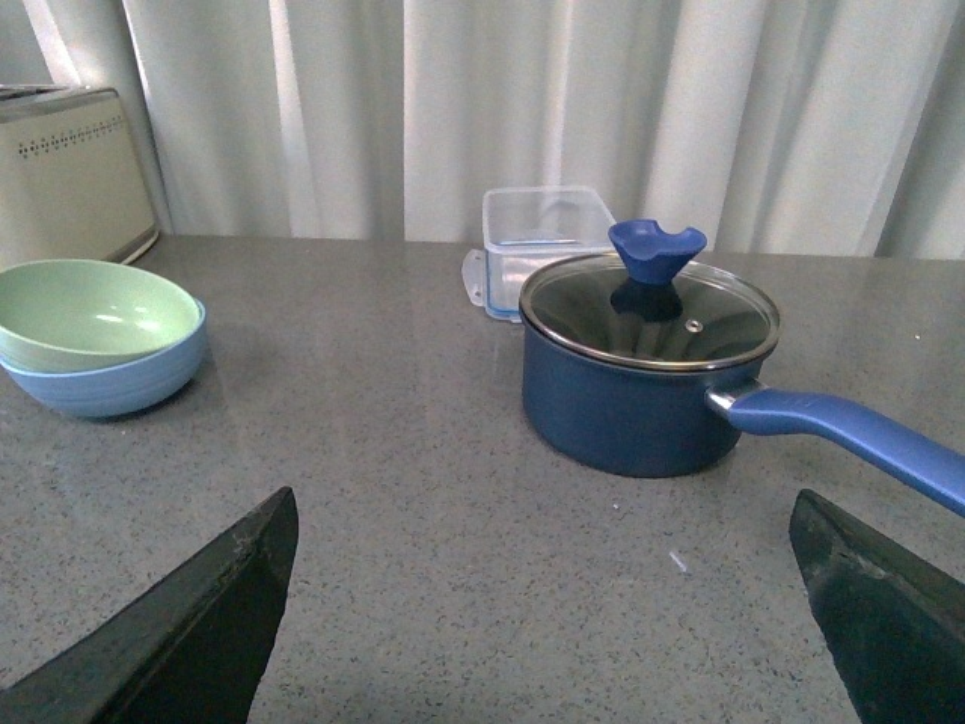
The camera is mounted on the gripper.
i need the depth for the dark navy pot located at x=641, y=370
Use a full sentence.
The distance between the lens and the dark navy pot located at x=641, y=370 is 34.1 cm.
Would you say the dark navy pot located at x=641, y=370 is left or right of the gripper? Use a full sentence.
With respect to the fingers, the dark navy pot located at x=641, y=370 is located on the right.
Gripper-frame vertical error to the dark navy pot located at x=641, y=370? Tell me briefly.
Go 10.1 cm down.
